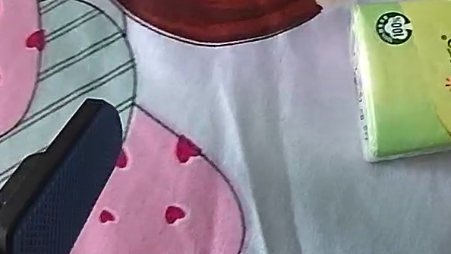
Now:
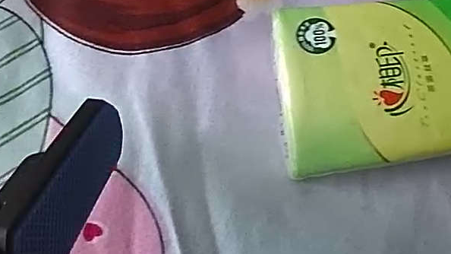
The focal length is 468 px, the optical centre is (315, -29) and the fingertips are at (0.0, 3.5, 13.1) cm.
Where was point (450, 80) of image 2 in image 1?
out of view
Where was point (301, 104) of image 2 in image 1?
[381, 90]
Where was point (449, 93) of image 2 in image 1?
out of view
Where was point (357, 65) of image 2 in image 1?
[431, 54]
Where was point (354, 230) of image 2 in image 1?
[423, 210]
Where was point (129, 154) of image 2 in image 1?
[212, 139]
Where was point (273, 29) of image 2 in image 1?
[353, 22]
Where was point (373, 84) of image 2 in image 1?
[446, 72]
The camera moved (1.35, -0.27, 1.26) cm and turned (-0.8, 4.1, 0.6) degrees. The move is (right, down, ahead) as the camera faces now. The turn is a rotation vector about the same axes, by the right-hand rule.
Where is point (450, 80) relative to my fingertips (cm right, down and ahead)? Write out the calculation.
Match in image 1: out of view, so can't triangulate
Depth by eye ~ 12.2 cm
Right of the camera ~ 3.7 cm
Down from the camera ~ 3.0 cm
From the fingertips = (right, down, depth) - fingertips = (3.7, 3.0, 12.2) - (0.0, 3.5, 13.1) = (3.7, -0.5, -0.9) cm
If I closed now, would that point be between the fingertips? maybe
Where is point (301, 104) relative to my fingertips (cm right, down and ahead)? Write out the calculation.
Match in image 1: (381, 90)
Lens distortion: small
Corrected for the turn = (381, 90) rotated by (0.8, -4.1, -0.6) degrees = (348, 82)
Parallax in x = 348 - 301 = 47 px
Pixels from centre = 348 - 315 = 33 px
Depth = (focal length * move right - pixels from centre * move ahead) / parallax = (468 * 1.35 - 33 * 1.26) / 47 = (631.8 - 41.58) / 47 = 590.22 / 47 = 12.6 cm
Right of the camera = (x - centre x) * depth / focal length = (301 - 315) * 12.6 / 468 = -0.4 cm
Down from the camera = (y - centre y) * depth / focal length = (104 - (-29)) * 12.6 / 468 = 3.6 cm
From the fingertips = (right, down, depth) - fingertips = (-0.4, 3.6, 12.6) - (0.0, 3.5, 13.1) = (-0.4, 0.1, -0.5) cm
If I closed now, would that point be between the fingertips? yes
